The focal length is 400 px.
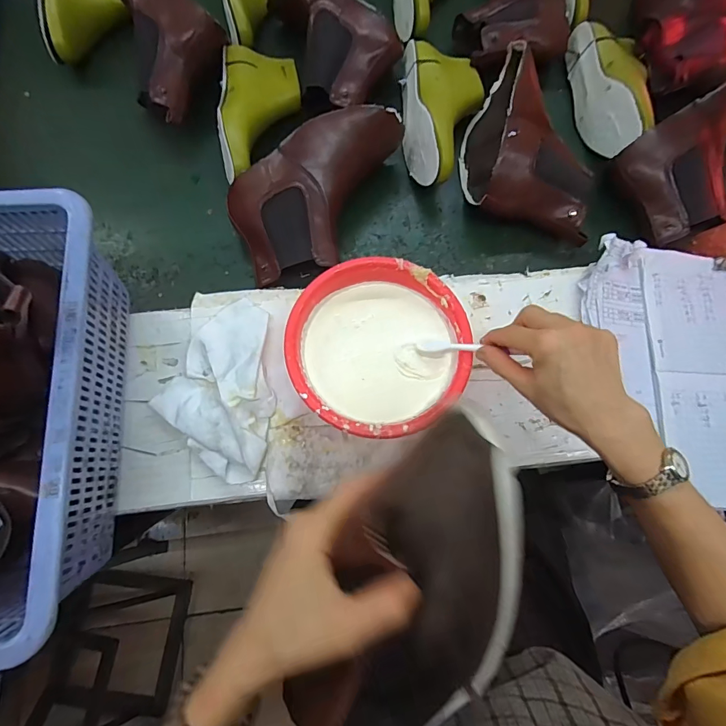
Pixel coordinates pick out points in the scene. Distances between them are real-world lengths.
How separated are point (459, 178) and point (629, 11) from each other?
481mm

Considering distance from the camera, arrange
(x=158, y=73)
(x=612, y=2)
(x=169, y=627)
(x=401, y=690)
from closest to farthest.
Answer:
(x=401, y=690) → (x=158, y=73) → (x=612, y=2) → (x=169, y=627)

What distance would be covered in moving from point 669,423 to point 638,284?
17.8 cm

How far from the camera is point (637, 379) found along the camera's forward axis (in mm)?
486

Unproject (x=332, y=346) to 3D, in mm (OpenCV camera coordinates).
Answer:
(-34, -18, 442)

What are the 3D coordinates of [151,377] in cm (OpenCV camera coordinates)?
(-25.2, 1.7, 47.2)

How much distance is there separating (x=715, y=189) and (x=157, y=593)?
56.51 inches

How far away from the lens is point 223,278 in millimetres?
555

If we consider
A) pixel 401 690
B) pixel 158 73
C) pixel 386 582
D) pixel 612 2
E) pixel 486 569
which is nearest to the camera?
pixel 386 582

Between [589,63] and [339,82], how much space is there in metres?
0.39

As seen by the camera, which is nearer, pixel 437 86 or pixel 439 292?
pixel 439 292

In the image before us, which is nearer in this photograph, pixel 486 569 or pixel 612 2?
pixel 486 569

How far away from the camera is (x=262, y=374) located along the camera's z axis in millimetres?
457

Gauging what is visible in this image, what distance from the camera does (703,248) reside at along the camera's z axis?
57.7 cm

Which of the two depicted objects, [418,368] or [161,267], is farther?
[161,267]

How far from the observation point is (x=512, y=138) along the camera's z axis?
0.49 metres

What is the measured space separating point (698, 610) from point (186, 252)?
68.1 centimetres

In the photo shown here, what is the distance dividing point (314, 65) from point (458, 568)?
0.65 m

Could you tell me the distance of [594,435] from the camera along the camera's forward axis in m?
0.32

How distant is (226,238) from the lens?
1.885 feet

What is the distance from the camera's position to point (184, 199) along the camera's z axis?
59.6cm

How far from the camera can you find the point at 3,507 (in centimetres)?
31.5

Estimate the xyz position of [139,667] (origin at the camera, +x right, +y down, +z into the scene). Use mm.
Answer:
(-568, 772, 1011)
